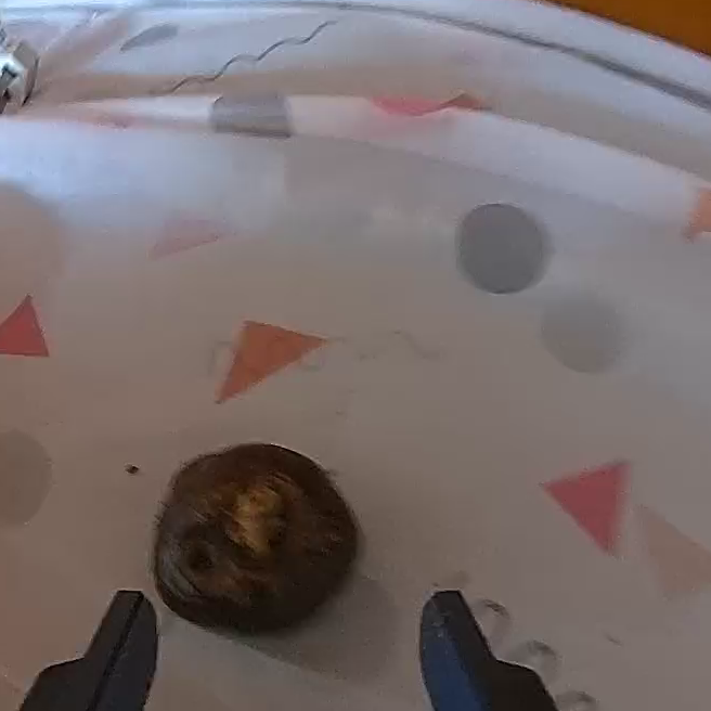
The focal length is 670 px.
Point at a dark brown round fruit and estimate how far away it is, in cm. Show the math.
Pixel: (256, 534)
Opposite edges: (157, 527), (358, 549)
Apparent span = √((358 - 157)² + (549 - 527)²) = 202 px
Actual span ≈ 4.7 cm
Distance = focal length · actual span / apparent span = 670 · 4.7 / 202 = 15.6 cm
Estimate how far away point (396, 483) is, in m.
0.176
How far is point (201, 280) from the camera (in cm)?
21.1
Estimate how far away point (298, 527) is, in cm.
14.9
